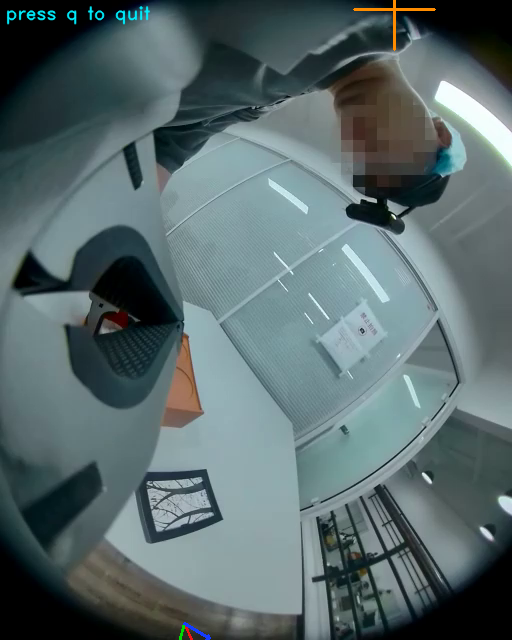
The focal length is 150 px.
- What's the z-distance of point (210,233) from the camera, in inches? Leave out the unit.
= 47.7
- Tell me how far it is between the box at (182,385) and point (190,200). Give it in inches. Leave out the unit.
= 72.5
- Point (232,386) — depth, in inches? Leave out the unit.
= 25.2
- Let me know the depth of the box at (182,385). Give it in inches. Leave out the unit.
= 11.6
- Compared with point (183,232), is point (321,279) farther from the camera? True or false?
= False
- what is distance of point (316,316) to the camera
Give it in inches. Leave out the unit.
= 40.9
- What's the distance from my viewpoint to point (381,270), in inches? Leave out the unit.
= 39.4
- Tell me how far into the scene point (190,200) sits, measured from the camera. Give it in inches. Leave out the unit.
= 51.2
